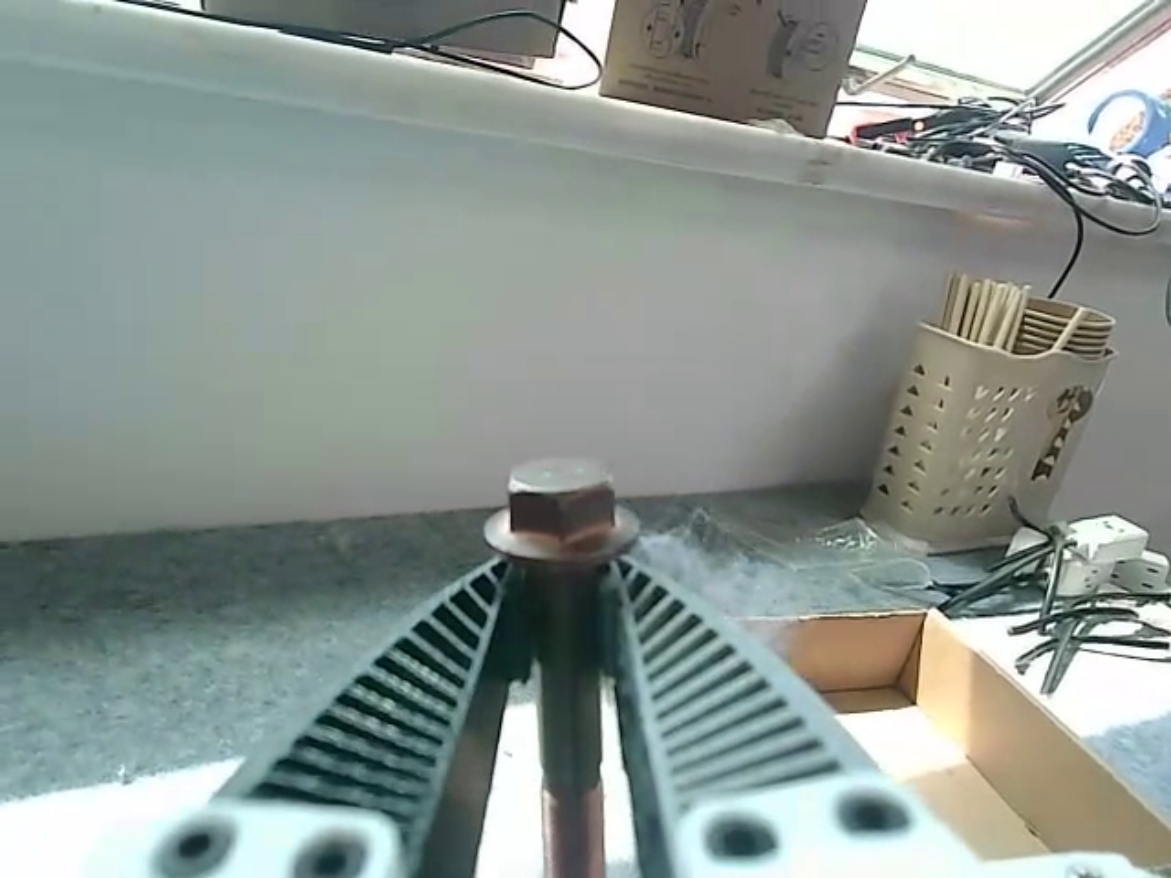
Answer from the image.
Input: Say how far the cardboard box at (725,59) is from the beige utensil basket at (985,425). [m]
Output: 0.316 m.
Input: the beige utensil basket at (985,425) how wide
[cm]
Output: 14.9 cm.
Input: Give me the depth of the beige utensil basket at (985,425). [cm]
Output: 60.3 cm.
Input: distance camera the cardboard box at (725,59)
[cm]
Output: 53.1 cm.
